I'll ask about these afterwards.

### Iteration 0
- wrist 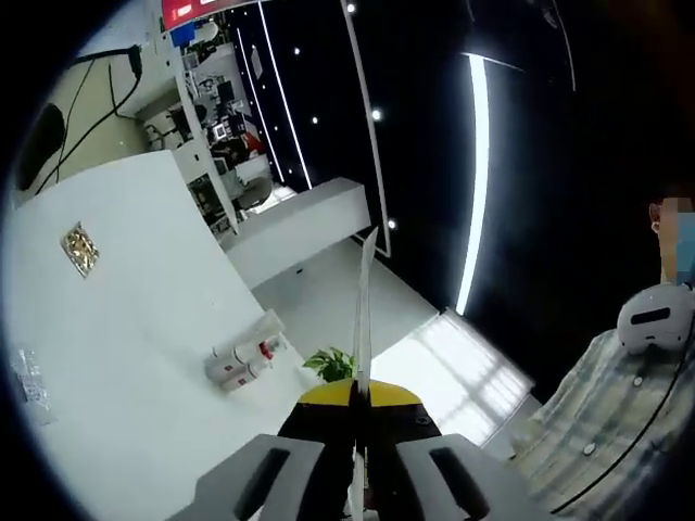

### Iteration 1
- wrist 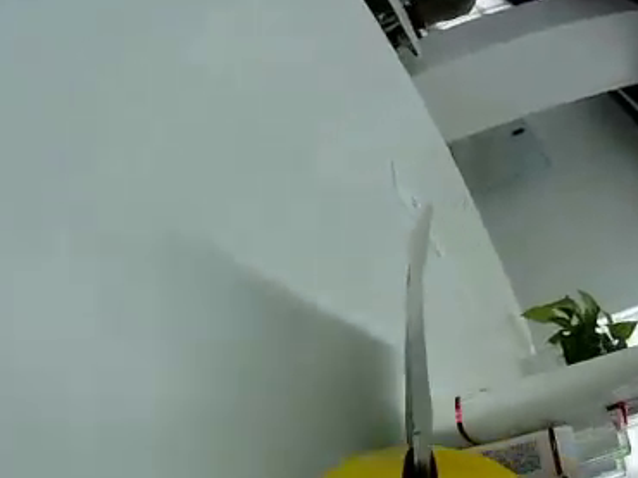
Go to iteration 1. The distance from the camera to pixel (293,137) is 0.2 metres.
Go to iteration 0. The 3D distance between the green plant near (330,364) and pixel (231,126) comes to 4.8 metres.
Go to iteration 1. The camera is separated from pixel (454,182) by 0.9 metres.
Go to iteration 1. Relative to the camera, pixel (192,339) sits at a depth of 0.1 metres.
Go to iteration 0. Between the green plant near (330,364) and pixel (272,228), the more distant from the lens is pixel (272,228).
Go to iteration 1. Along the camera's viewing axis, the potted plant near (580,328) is 0.8 metres out.
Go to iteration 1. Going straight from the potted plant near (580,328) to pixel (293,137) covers 1.0 metres.
